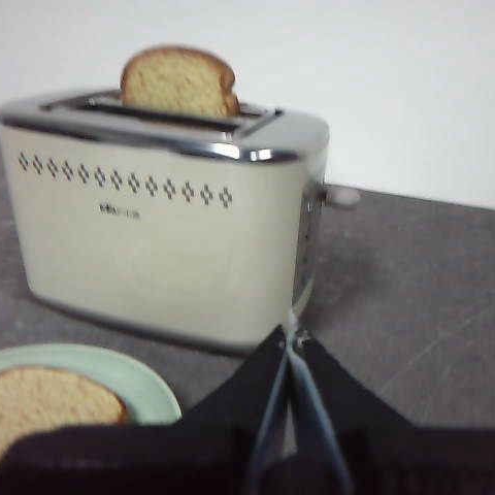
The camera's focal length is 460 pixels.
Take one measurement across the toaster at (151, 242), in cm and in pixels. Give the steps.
Real span: about 17.6 cm
Opposite edges: (142, 330), (165, 112)
Span in pixels = sqrt((165 - 142)^2 + (330 - 112)^2) = 219 px
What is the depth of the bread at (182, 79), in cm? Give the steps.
Real span: about 8.1 cm
Opposite edges: (123, 71), (231, 86)
Span in pixels = sqrt((231 - 123)^2 + (86 - 71)^2) = 109 px
Distance = focal length * real span / span in pixels = 460 * 8.1 / 109 = 34.2 cm
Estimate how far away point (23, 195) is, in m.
0.359
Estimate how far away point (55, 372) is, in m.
0.329
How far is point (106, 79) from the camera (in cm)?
80.8
